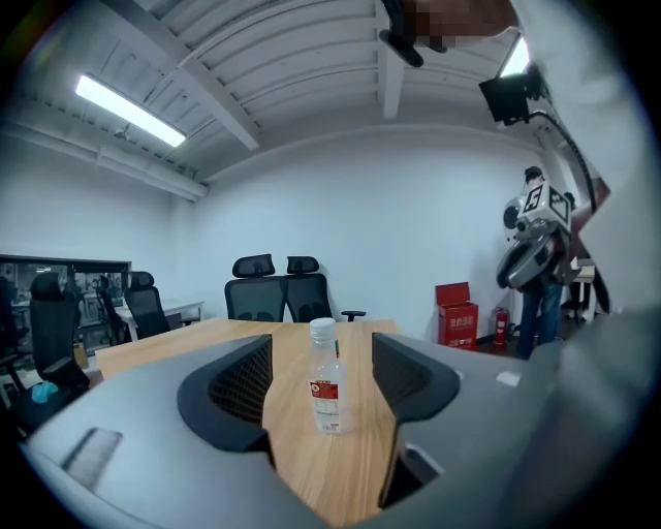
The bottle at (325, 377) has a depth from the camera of 0.18 metres.
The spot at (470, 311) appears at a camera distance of 0.92 metres.
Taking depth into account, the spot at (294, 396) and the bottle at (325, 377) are 0.15 metres apart.
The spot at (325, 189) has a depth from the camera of 1.37 metres.
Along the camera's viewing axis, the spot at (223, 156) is 1.53 metres out.
